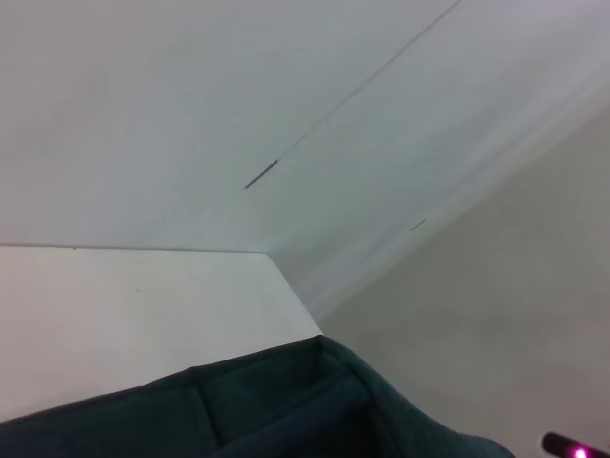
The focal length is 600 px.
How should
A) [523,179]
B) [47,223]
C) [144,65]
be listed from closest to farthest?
[144,65]
[47,223]
[523,179]

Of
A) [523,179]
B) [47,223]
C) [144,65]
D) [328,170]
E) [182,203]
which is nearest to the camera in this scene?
[144,65]

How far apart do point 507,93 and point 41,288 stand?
608mm

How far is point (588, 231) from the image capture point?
1.391 metres

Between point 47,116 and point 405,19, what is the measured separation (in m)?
0.274

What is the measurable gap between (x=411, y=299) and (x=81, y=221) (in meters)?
1.158

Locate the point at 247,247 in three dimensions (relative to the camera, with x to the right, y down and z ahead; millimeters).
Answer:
(-71, 23, 737)

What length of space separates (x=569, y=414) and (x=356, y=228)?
2.749 ft

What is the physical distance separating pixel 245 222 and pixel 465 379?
1.021 m

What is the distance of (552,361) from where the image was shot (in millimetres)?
1424

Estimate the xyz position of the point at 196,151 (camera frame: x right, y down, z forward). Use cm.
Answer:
(-8.3, -6.0, 45.9)

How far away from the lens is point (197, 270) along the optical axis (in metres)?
0.640

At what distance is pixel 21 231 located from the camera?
426mm

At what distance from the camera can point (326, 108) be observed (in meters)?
0.518

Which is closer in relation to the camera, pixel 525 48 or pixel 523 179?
pixel 525 48

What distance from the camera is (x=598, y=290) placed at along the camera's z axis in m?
1.390

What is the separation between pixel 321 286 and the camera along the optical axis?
120.4cm

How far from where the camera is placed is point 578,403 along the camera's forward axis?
141.3 centimetres

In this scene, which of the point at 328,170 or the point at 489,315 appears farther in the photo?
the point at 489,315

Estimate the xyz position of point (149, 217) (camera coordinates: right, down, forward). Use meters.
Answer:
(-0.134, -0.010, 0.514)

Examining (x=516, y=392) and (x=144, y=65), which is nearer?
(x=144, y=65)

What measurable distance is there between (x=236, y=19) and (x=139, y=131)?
10.0 cm

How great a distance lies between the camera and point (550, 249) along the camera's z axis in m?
1.416
